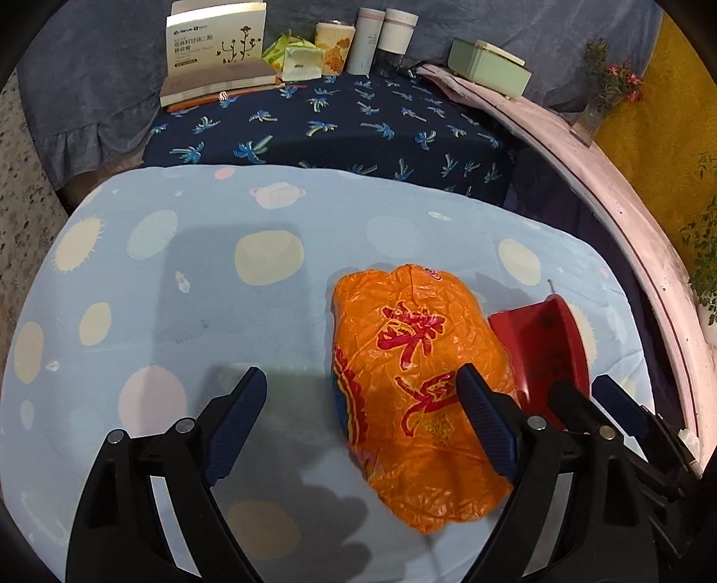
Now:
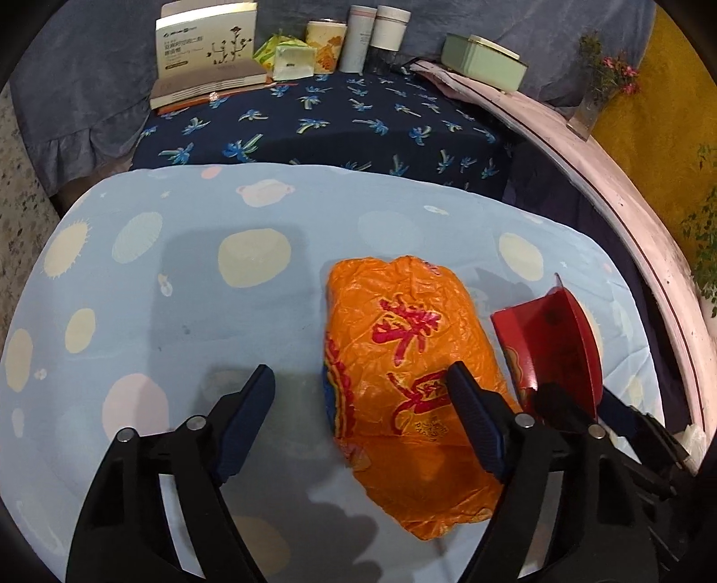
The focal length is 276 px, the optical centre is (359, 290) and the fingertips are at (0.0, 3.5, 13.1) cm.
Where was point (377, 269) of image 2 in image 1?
[378, 280]
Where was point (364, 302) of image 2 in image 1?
[368, 311]
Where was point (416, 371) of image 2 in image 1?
[423, 374]
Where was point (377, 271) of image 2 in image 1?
[379, 282]
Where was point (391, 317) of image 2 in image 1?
[396, 324]
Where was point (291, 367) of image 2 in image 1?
[305, 366]
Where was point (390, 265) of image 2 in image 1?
[391, 275]
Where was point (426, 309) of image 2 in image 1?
[430, 313]
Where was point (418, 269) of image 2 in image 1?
[418, 276]
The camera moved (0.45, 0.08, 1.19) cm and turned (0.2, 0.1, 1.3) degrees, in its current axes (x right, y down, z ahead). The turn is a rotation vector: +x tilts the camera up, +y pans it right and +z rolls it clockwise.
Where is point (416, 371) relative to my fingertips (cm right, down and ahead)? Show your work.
In image 1: (423, 374)
Lens distortion: small
Without the rotation = (423, 374) rotated by (-0.2, -0.1, -1.3) degrees = (424, 374)
Shift in x = 424 - 416 = 8 px, too small to triangulate
Estimated depth ≈ 10.4 cm
Right of the camera ≈ 2.2 cm
Down from the camera ≈ 3.2 cm
Offset = (right, down, depth) - fingertips = (2.2, 3.2, 10.4) - (0.0, 3.5, 13.1) = (2.2, -0.3, -2.7) cm
Would the fingertips close on that exact spot? maybe
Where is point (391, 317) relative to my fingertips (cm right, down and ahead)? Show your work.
In image 1: (396, 324)
Lens distortion: small
Without the rotation = (396, 324) rotated by (-0.2, -0.1, -1.3) degrees = (396, 324)
Shift in y = 324 - 317 = 7 px, too small to triangulate
Estimated depth ≈ 11.4 cm
Right of the camera = (x - centre x) × depth / focal length = (391 - 359) × 11.4 / 276 = 1.3 cm
Down from the camera = (y - centre y) × depth / focal length = (317 - 290) × 11.4 / 276 = 1.1 cm
Offset = (right, down, depth) - fingertips = (1.3, 1.1, 11.4) - (0.0, 3.5, 13.1) = (1.3, -2.4, -1.7) cm
Would the fingertips close on that exact spot? no
